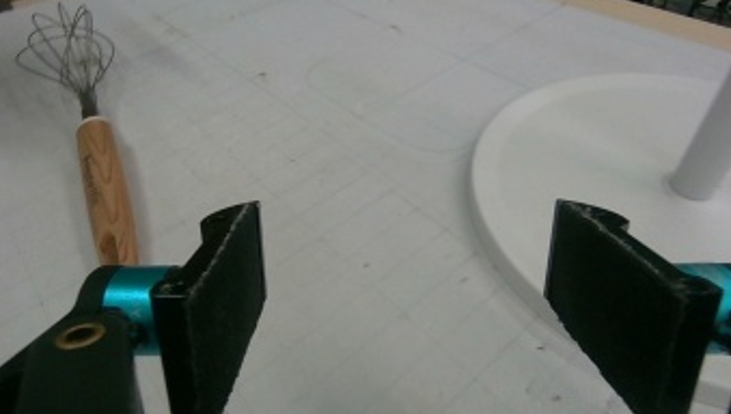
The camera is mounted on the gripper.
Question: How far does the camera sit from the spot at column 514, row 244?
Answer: Maybe 203 mm.

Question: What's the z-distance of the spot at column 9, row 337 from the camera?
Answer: Estimated at 199 mm.

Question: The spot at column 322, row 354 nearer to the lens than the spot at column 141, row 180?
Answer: yes

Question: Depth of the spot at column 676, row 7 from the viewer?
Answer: 1607 mm.

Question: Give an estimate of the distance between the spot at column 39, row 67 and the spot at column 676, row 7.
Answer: Around 1889 mm.

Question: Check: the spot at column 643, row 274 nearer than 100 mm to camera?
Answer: yes

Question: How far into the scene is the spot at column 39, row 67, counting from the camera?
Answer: Looks like 376 mm.

